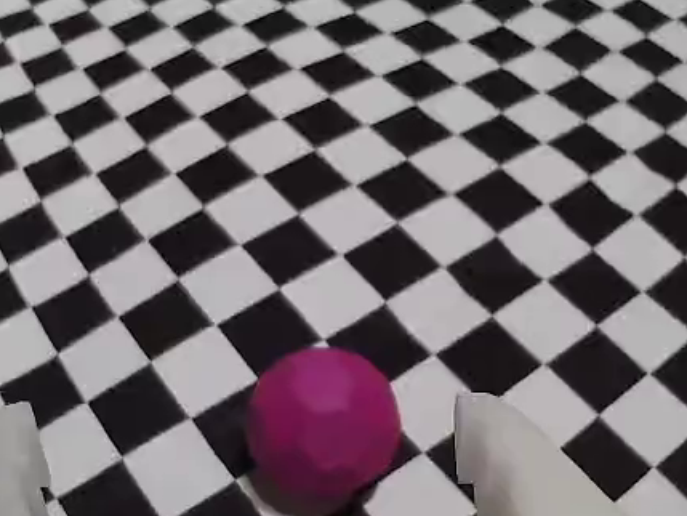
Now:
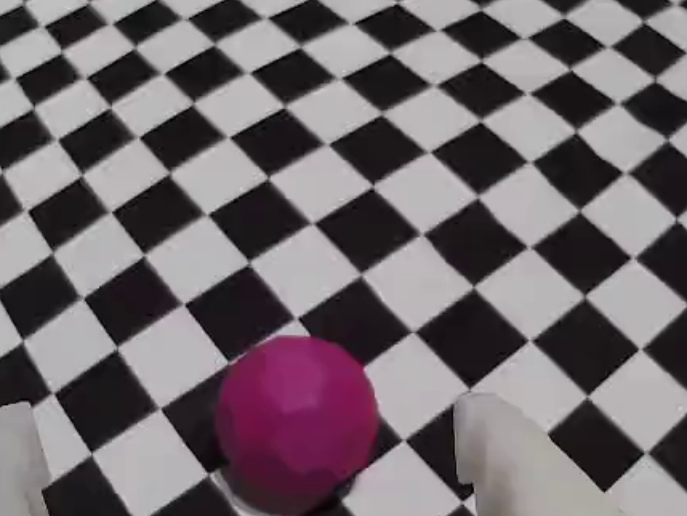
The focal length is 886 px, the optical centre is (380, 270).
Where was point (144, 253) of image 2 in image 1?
[178, 278]
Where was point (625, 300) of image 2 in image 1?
[634, 329]
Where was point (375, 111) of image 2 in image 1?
[400, 156]
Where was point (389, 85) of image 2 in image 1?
[414, 133]
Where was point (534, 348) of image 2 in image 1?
[547, 371]
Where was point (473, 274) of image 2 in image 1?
[491, 304]
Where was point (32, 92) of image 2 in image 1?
[71, 129]
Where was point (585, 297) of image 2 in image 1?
[596, 326]
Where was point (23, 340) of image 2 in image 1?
[57, 353]
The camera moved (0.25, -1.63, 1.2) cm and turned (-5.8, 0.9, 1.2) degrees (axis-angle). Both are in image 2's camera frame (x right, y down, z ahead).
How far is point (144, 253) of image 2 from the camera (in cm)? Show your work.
Match in image 1: (178, 278)
Lens distortion: too large to triangulate
Depth ≈ 22.4 cm
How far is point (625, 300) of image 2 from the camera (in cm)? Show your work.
Match in image 1: (634, 329)
Lens distortion: too large to triangulate
Depth ≈ 21.8 cm
